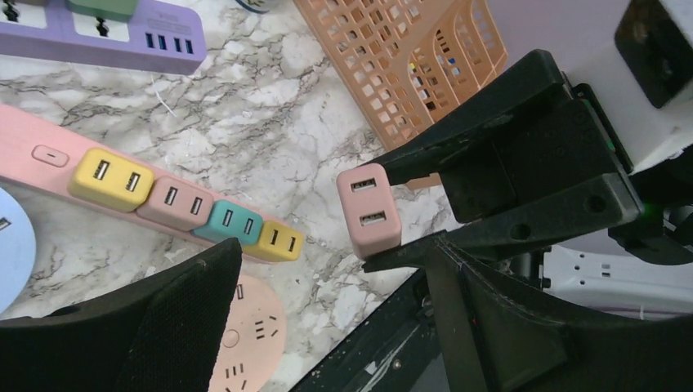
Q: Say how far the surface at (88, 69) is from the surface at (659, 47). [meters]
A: 0.359 metres
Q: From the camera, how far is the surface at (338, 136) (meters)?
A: 0.453 metres
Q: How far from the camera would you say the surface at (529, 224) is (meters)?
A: 0.166 metres
